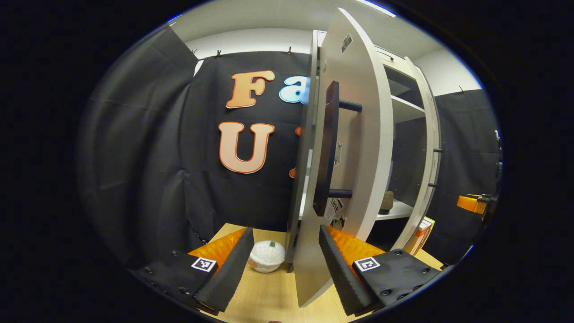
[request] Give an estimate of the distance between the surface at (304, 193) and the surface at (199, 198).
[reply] ~70.3 cm.
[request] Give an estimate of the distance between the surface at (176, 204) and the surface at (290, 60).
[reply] ~119.4 cm.
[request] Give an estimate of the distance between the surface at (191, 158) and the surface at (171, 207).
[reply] ~34.9 cm.
